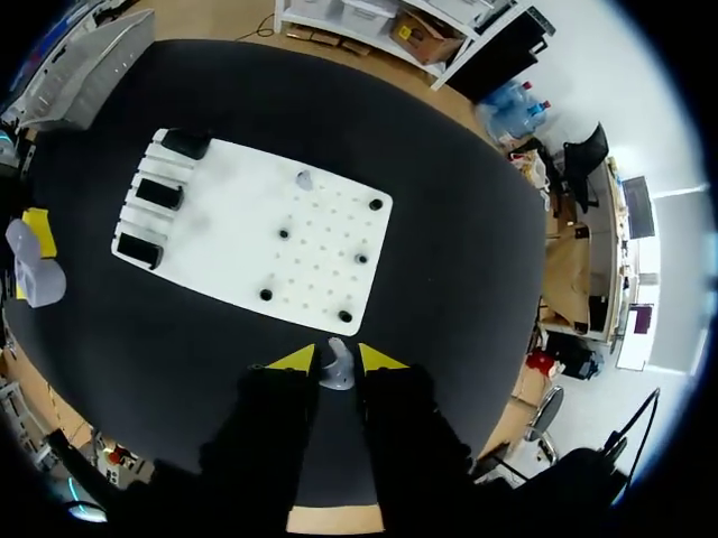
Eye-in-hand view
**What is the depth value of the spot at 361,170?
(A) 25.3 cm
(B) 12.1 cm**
A

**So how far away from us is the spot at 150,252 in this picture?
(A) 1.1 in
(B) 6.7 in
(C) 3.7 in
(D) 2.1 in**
B

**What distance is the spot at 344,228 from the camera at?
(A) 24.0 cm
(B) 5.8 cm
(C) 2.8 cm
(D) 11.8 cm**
A

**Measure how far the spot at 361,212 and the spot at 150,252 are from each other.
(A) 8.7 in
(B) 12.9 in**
A

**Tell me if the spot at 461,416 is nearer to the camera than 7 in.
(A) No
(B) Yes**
A

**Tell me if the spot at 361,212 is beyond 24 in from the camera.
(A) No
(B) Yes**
A

